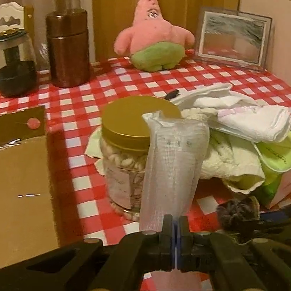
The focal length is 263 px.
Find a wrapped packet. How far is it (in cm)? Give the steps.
Position in the image: (171, 170)
Opposite edges: (145, 171), (200, 173)
Span in pixels = sqrt((200 - 145)^2 + (173 - 171)^2) = 55 px
Actual span: about 3.5 cm
Depth = focal length * actual span / span in pixels = 263 * 3.5 / 55 = 16.7 cm
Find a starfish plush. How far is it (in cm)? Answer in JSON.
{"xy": [153, 32], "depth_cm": 63.7}
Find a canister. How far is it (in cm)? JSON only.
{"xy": [67, 47], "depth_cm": 57.0}
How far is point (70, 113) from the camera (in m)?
0.537
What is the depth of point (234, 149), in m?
0.343
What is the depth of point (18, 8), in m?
0.877
